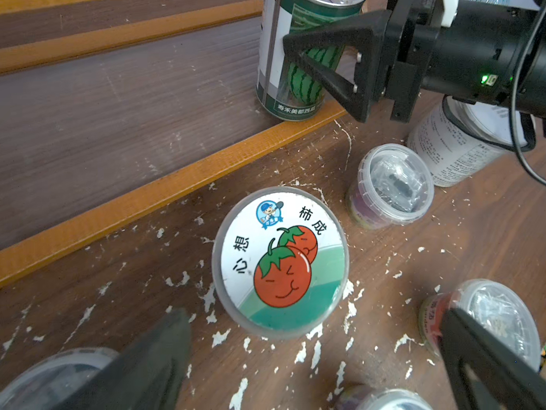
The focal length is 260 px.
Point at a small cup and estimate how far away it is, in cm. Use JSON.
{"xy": [390, 193], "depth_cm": 22.8}
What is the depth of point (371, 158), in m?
0.230
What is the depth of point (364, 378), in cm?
21.8
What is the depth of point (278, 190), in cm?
17.3
